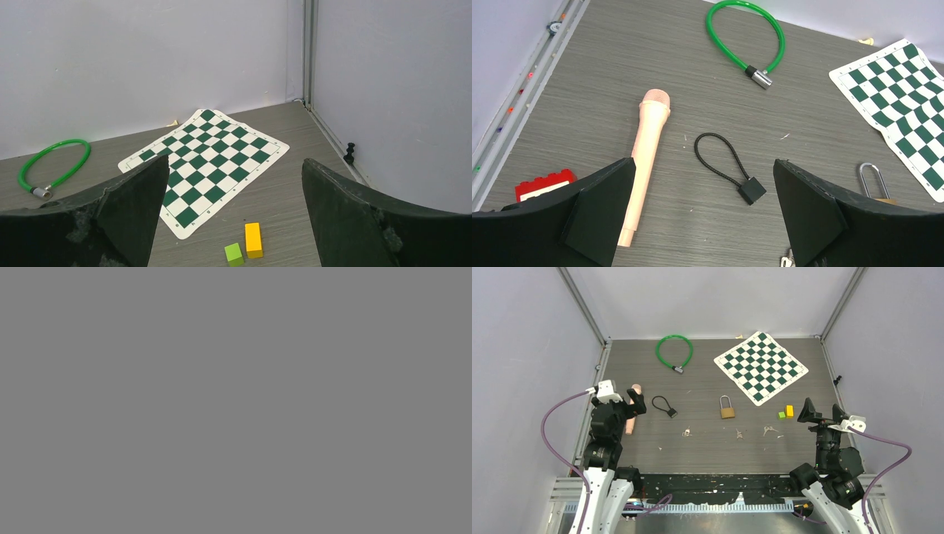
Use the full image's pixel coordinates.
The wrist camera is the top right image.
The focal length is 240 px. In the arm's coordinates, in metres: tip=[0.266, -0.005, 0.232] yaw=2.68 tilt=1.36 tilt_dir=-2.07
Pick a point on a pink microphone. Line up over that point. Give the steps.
Pink microphone: at (646, 161)
Spot straight below the gripper: (674, 217)
Gap right in the picture ≈ -0.046 m
Gap up in the picture ≈ 0.072 m
Picture right, in the arm's axes = (cos(yaw), sin(yaw)) = (cos(2.68), sin(2.68)) = (-0.895, 0.445)
Picture up, in the arm's axes = (-sin(yaw), cos(yaw)) = (-0.445, -0.895)
Move = gap right × picture right + gap up × picture up = -0.046 × (-0.895, 0.445) + 0.072 × (-0.445, -0.895) = (0.009, -0.085) m
New position = tip + move = (0.266, -0.005) + (0.009, -0.085) = (0.275, -0.090) m
Length of the move = √(0.009² + (-0.085)²) = 0.085 m
Lined up already (within 0.02 m)? 0.085 ≥ 0.02, so no
